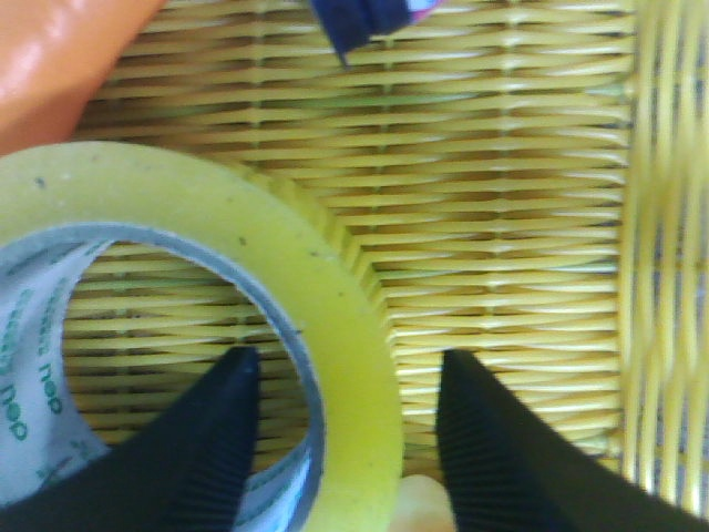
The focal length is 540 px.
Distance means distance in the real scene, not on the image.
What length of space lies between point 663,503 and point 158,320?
0.130m

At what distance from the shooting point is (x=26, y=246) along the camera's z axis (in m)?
0.106

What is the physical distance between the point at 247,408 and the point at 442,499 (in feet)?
0.114

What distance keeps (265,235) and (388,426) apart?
4.5 cm

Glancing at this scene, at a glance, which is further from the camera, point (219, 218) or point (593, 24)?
point (593, 24)

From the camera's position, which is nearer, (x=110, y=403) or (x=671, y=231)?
(x=671, y=231)

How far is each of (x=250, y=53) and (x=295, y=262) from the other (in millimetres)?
71

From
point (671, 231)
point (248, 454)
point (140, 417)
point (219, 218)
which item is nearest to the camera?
point (248, 454)

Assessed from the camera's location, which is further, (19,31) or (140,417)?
(140,417)

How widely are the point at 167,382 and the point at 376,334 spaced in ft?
0.267

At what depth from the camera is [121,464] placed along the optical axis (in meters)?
0.070

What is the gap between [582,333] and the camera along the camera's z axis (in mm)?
154

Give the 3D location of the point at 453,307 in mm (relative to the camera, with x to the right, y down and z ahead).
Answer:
(29, 15, 155)

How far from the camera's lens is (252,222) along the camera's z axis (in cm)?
10.2

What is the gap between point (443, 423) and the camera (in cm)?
8.7

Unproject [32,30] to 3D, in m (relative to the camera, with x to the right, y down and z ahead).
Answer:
(-0.067, -0.047, 0.116)

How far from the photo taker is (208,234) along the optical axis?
103mm

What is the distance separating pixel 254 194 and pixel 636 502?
7.5 centimetres

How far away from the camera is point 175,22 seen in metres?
0.144

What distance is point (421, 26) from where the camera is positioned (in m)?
0.145

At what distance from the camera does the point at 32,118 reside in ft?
0.400

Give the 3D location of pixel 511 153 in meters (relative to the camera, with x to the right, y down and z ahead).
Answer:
(0.044, -0.027, 0.149)

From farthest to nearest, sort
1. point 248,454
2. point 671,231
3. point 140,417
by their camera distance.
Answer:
1. point 140,417
2. point 671,231
3. point 248,454
